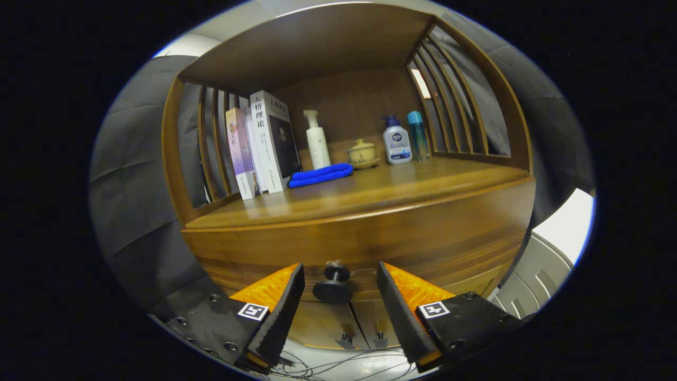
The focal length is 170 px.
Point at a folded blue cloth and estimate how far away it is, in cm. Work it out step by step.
Pixel: (320, 175)
Opposite edges: (289, 181), (353, 168)
Apparent size = sqrt((353 - 289)^2 + (181 - 168)^2) = 65 px
Actual size: about 13.5 cm
Depth = focal length * actual size / apparent size = 170 * 13.5 / 65 = 35.3 cm
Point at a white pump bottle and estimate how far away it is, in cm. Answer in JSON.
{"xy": [317, 142], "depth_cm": 38.7}
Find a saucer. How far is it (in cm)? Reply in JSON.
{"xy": [365, 166], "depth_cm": 40.2}
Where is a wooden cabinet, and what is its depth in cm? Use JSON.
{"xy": [254, 254], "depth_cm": 17.8}
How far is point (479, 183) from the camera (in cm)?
14.0
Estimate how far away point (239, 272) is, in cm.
19.1
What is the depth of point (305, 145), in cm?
48.8
